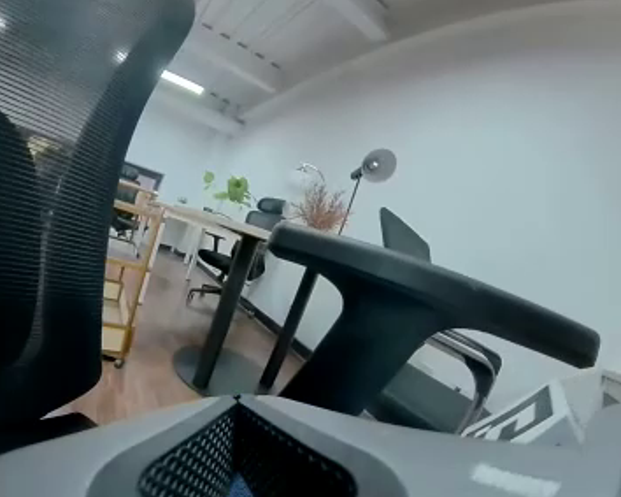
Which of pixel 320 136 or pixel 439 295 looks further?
pixel 320 136

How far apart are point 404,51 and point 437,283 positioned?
255.2 centimetres

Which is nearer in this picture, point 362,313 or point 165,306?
point 362,313

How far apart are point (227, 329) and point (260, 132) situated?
3.163 m

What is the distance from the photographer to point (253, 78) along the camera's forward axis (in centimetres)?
304.5

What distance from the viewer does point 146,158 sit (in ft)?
12.747

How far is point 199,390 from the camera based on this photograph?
0.979m

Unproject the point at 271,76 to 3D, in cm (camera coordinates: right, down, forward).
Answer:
(-40.3, -226.3, 318.5)

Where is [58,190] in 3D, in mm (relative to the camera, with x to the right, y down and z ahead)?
(-184, -50, 140)

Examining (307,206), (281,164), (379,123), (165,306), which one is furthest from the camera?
(281,164)

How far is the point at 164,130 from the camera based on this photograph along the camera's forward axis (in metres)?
3.956

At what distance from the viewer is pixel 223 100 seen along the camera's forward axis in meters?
4.211

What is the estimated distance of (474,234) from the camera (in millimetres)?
1402

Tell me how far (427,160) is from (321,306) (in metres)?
1.224

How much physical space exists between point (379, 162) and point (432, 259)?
70.6cm

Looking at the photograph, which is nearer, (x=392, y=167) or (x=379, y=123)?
(x=392, y=167)

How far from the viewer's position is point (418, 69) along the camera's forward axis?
1867mm

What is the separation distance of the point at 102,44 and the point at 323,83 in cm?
302.9

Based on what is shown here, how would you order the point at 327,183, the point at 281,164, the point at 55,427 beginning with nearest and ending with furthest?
the point at 55,427
the point at 327,183
the point at 281,164

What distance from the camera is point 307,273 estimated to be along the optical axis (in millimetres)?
1306

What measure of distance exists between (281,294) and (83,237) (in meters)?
2.229

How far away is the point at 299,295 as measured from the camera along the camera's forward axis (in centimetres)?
131.0

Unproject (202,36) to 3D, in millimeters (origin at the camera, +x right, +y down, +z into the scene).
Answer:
(-1092, -2565, 2527)
